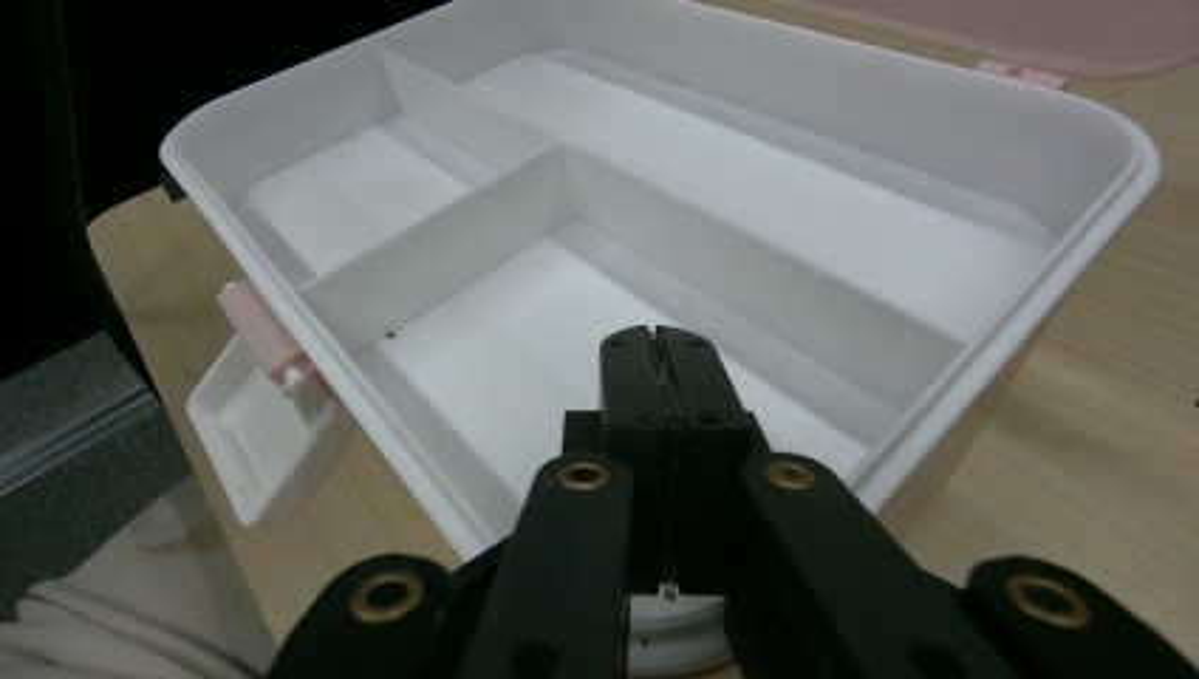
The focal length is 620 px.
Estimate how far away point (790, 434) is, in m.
0.105
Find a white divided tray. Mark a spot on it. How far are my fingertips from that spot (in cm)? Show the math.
Where the fingertips would meet: pixel (647, 374), depth ≈ 11.2 cm
White divided tray: pixel (544, 173), depth ≈ 15.5 cm
Forward = object depth - fingertip depth = 15.5 - 11.2 = 4.3 cm
Right of the fingertips ≈ -2.2 cm
Down from the fingertips ≈ -4.8 cm
Straight-line distance = sqrt(forward^2 + right^2 + down^2) = sqrt(4.3^2 + (-2.2)^2 + (-4.8)^2) = 6.8 cm
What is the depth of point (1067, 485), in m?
0.211
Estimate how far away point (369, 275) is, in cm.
13.1
